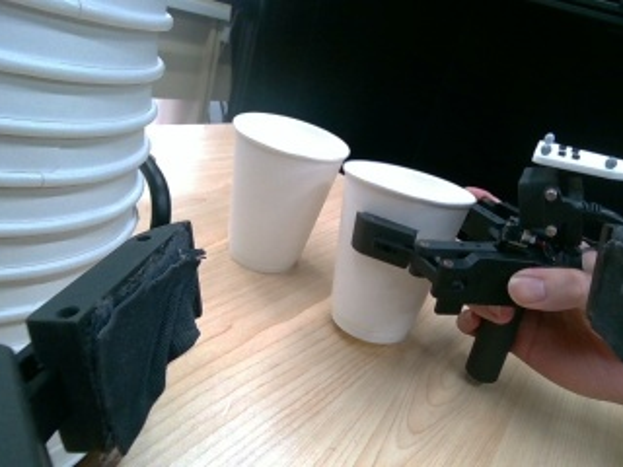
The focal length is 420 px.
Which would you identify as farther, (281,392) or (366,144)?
(366,144)

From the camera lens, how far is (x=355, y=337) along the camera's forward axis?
1.011 feet

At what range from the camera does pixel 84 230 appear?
12.9cm

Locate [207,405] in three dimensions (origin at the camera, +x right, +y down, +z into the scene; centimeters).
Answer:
(-5.5, 9.2, 23.2)

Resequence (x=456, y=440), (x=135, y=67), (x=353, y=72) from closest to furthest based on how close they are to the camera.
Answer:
1. (x=135, y=67)
2. (x=456, y=440)
3. (x=353, y=72)

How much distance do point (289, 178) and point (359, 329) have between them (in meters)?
0.118

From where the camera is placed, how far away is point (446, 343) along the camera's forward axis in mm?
328

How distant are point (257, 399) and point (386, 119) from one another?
1.175 meters

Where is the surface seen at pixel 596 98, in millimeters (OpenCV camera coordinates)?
(681, -324, 946)

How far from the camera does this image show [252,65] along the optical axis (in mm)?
1586

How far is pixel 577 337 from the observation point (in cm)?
25.4

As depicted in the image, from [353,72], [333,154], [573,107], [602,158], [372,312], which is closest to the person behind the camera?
[602,158]

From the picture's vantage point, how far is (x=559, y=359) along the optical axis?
26.2cm

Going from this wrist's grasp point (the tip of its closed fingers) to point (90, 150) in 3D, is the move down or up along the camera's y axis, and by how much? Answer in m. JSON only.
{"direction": "up", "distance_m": 0.024}

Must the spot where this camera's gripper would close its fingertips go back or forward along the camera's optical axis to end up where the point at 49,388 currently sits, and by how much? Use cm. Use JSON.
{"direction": "back", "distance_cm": 4.6}

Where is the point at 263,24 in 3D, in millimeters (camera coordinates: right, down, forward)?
(-166, -743, 1516)

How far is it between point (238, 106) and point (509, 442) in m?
1.598

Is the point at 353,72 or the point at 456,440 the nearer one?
the point at 456,440

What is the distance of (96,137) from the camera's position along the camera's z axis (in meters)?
0.118

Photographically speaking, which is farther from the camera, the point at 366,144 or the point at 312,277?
the point at 366,144

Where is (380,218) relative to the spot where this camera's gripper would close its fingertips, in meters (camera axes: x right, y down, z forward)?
(0.022, -0.011, 0.142)

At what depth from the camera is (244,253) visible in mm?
346

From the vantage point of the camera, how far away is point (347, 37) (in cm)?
134.1

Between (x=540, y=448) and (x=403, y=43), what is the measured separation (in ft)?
3.943

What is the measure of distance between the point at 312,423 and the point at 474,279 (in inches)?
4.71

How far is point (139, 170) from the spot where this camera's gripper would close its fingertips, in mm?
101

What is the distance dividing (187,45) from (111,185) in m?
1.880
